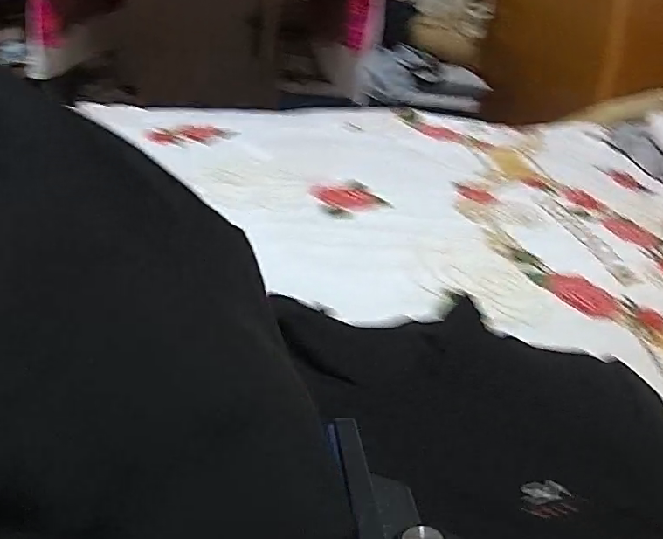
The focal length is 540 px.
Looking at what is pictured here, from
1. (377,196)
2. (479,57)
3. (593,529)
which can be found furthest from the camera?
(479,57)

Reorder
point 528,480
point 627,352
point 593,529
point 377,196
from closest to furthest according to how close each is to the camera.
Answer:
1. point 593,529
2. point 528,480
3. point 627,352
4. point 377,196

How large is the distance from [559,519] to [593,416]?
0.105m

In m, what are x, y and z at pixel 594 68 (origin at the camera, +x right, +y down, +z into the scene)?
(0.708, -0.537, 1.241)

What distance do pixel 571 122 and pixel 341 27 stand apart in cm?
62.7

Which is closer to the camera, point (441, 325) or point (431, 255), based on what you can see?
point (441, 325)

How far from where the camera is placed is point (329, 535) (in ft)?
0.218

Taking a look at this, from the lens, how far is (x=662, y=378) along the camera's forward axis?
50.6cm

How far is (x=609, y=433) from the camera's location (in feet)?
1.215

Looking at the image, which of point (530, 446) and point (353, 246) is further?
point (353, 246)

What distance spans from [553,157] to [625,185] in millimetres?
173

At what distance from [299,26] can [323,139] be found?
2.395 ft

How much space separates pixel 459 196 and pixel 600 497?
0.583 m

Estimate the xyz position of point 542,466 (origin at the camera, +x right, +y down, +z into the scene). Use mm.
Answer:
(155, 139, 349)

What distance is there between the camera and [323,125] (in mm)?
1053

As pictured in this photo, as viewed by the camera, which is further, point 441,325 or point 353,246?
point 353,246

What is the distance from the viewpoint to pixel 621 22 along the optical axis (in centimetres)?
111.6

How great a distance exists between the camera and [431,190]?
2.760ft

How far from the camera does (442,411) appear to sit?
377 millimetres

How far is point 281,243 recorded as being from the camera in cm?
62.9

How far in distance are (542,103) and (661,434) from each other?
4.409 ft

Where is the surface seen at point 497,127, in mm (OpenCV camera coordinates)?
(394, -333, 1195)

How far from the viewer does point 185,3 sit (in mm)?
1505
